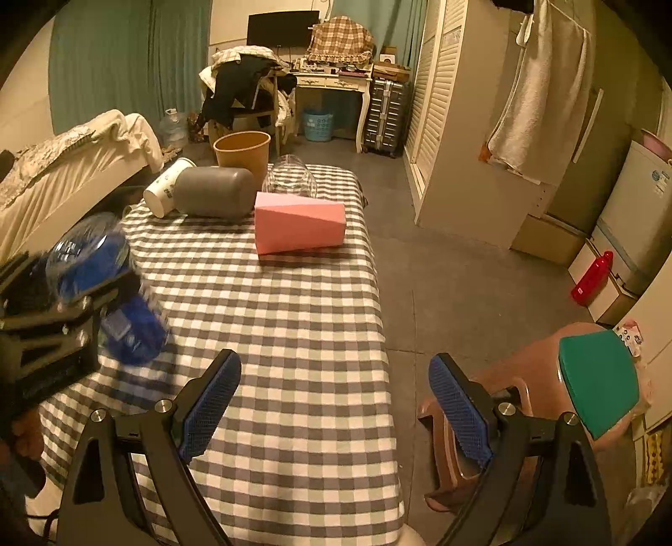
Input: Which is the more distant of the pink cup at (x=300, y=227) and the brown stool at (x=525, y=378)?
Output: I'd go with the brown stool.
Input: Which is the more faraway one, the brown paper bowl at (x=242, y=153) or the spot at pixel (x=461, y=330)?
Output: I'd go with the spot at pixel (x=461, y=330).
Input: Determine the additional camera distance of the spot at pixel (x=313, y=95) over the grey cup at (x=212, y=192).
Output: 1814 millimeters, approximately.
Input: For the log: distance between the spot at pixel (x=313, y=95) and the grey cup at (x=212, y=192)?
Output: Around 2526 millimeters, point to point.
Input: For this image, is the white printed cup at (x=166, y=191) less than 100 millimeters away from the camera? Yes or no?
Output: no
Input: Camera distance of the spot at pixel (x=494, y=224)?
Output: About 1196 millimeters from the camera.
